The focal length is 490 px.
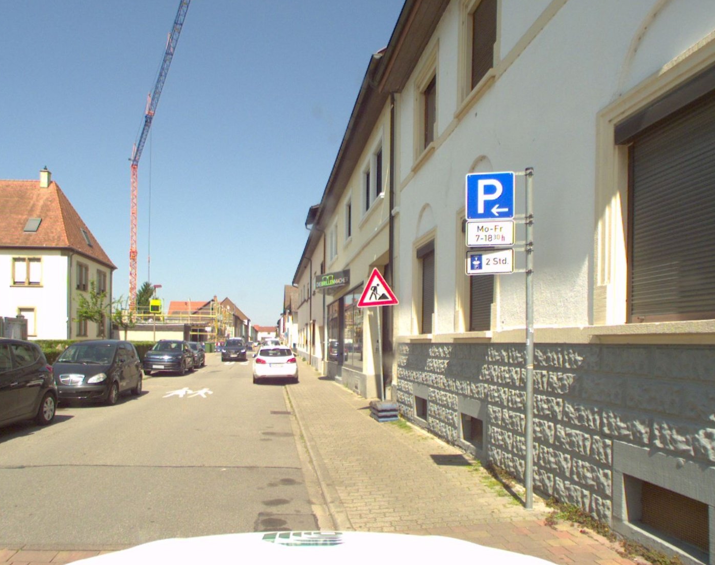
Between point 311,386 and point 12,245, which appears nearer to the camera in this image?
point 311,386

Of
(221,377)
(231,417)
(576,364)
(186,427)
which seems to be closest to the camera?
(576,364)

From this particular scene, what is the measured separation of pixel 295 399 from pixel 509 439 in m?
9.10

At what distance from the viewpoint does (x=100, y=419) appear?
9171 millimetres

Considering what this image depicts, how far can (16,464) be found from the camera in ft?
17.9

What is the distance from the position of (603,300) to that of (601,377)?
0.61 meters

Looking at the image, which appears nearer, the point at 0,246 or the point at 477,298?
the point at 477,298

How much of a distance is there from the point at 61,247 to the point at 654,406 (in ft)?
120

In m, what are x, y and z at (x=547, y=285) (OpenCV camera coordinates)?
(1.77, 0.06, 5.04)

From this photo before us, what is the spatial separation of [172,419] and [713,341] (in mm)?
8739

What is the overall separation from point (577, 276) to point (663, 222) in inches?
33.9

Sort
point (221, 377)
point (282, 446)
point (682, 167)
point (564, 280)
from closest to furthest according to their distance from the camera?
point (682, 167)
point (564, 280)
point (282, 446)
point (221, 377)

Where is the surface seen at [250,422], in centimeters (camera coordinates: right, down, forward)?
(-215, 274, 938)

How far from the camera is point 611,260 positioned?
4.26 m

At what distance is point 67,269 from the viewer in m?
32.5

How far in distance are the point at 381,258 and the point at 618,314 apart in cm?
847

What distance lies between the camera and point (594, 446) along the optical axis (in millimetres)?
4071

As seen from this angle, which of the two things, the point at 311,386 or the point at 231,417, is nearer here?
the point at 231,417

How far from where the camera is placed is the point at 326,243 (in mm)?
24352

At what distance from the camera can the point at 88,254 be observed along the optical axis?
35799 millimetres

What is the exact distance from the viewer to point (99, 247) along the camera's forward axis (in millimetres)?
40695

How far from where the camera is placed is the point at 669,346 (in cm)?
351

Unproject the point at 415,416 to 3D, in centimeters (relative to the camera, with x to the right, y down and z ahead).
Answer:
(99, 239, 881)
